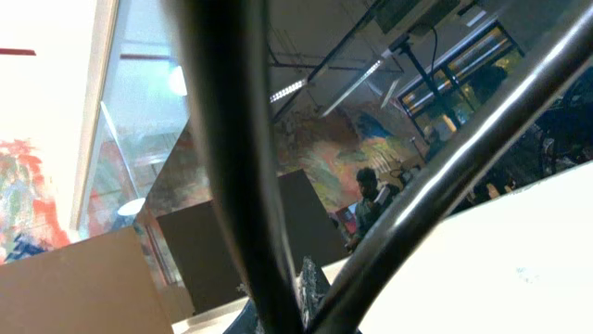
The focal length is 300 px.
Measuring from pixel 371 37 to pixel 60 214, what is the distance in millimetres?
2737

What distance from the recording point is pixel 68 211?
211.1 centimetres

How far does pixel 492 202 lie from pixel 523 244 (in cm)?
5.9

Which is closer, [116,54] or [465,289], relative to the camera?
[465,289]

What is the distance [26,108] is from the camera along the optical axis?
228.2 cm

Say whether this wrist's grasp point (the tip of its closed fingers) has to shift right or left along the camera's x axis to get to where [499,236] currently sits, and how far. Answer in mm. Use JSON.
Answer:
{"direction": "right", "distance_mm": 191}

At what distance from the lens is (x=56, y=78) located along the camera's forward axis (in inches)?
54.89

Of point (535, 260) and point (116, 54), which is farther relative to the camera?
point (116, 54)

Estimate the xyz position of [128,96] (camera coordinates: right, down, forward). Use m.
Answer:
(-0.585, -0.243, 1.056)

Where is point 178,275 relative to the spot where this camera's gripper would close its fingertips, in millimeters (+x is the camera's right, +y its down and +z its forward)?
(-435, 375, 1031)

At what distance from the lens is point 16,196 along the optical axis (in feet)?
7.247

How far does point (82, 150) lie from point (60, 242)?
4.246 ft

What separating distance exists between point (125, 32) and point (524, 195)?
1074mm

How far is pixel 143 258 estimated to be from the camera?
1065 mm

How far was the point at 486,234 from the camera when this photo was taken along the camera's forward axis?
0.932 feet

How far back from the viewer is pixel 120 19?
0.902 metres

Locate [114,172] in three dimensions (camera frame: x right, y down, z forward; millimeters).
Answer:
(-801, 28, 1333)

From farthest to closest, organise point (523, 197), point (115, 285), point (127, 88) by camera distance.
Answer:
1. point (127, 88)
2. point (115, 285)
3. point (523, 197)

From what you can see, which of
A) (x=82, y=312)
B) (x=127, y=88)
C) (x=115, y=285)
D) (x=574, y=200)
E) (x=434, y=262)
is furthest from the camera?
(x=127, y=88)

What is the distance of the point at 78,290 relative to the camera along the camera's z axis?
3.008 feet

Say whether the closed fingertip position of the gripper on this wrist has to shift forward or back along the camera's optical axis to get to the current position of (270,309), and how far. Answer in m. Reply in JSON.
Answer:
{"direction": "back", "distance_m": 0.036}

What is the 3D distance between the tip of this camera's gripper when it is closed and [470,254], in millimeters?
273

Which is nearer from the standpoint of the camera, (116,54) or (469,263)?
(469,263)

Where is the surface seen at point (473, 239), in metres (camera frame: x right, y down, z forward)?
(0.176, 0.072, 0.292)

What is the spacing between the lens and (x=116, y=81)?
107.8cm

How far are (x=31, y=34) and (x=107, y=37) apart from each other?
3.631 ft

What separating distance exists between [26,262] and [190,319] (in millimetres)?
509
